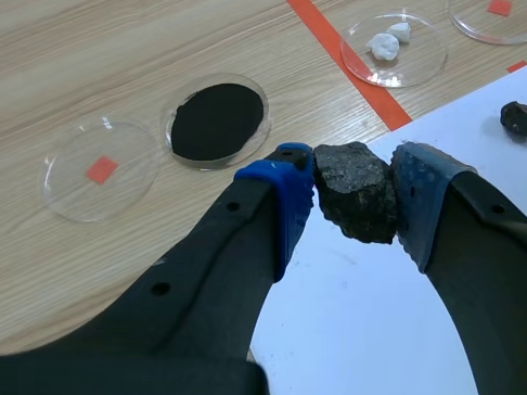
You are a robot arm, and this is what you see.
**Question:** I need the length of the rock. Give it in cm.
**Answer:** 3.5 cm or so.

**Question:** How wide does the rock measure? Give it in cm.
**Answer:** 2.5 cm

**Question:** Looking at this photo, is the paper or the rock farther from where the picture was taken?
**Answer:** Farther: the paper

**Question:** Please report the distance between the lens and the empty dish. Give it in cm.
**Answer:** It's roughly 33.0 cm from the lens.

